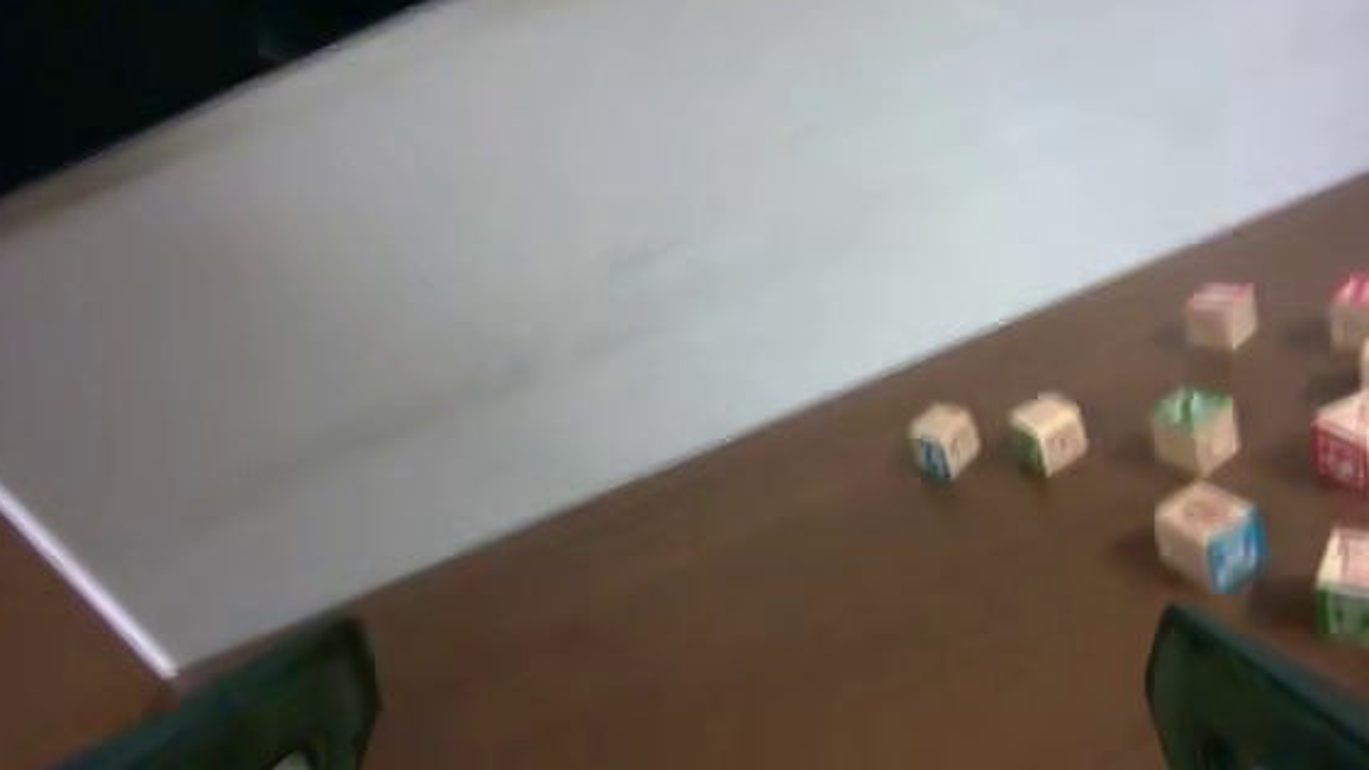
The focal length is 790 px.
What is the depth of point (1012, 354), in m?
0.609
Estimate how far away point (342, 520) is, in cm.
63.9
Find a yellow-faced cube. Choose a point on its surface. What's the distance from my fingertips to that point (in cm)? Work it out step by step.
Where the fingertips would meet: at (759, 652), depth: about 9.5 cm
Yellow-faced cube: at (1048, 439), depth: about 45.7 cm
Ahead = object depth - fingertip depth = 45.7 - 9.5 = 36.2 cm
Right of the fingertips: about 16.3 cm
Down from the fingertips: about 0.5 cm
Straight-line distance = sqrt(ahead^2 + right^2 + down^2) = sqrt(36.2^2 + 16.3^2 + 0.5^2) = 39.7 cm
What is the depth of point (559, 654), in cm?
49.2
